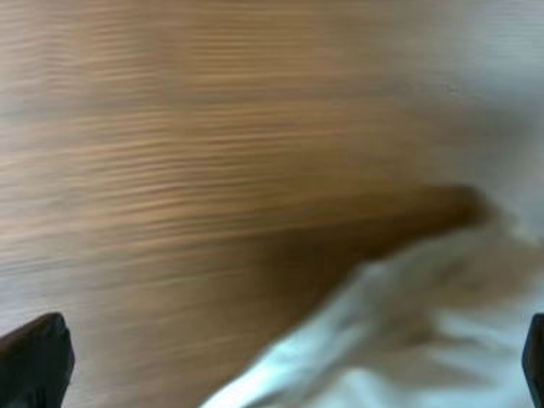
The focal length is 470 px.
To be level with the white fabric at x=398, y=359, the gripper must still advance 8.5 cm.
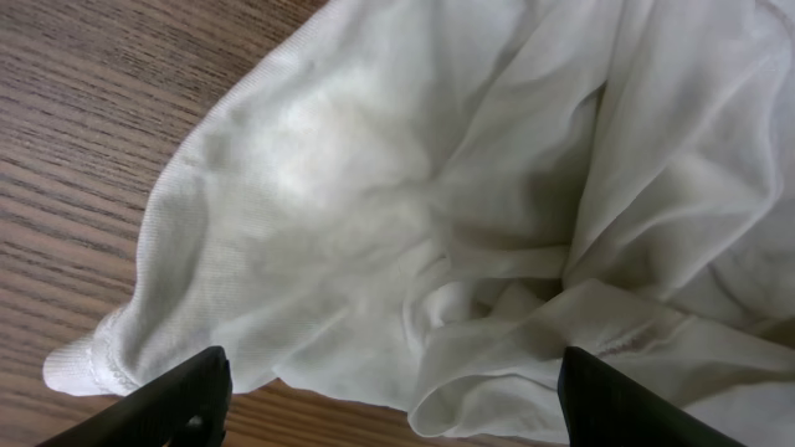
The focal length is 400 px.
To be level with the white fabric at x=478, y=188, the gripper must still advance 2.8 cm.
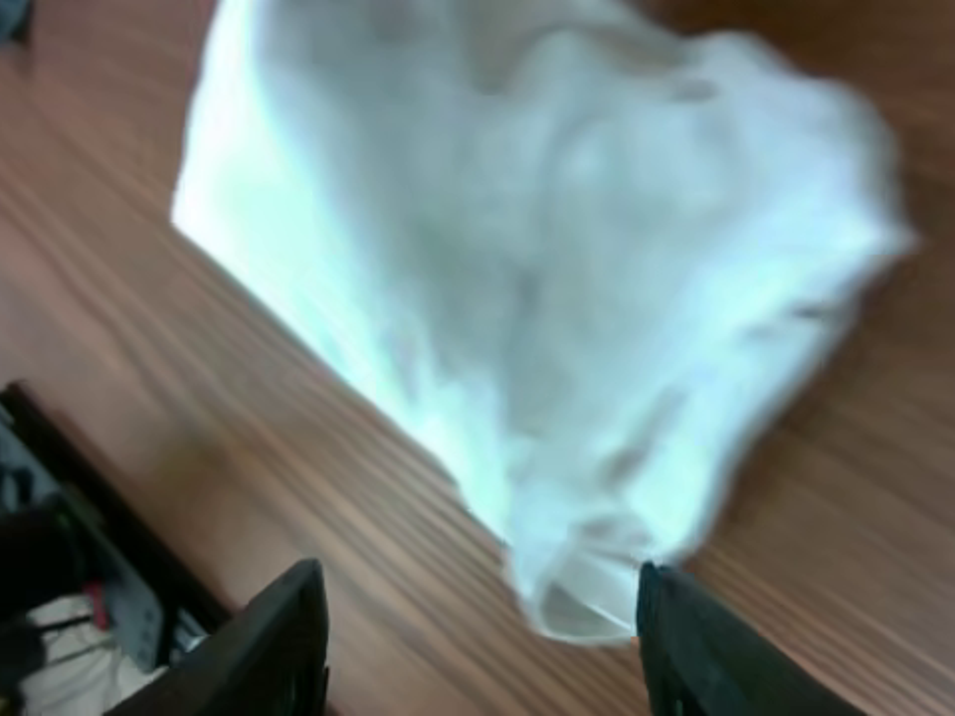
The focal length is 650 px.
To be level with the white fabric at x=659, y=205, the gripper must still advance 11.5 cm.
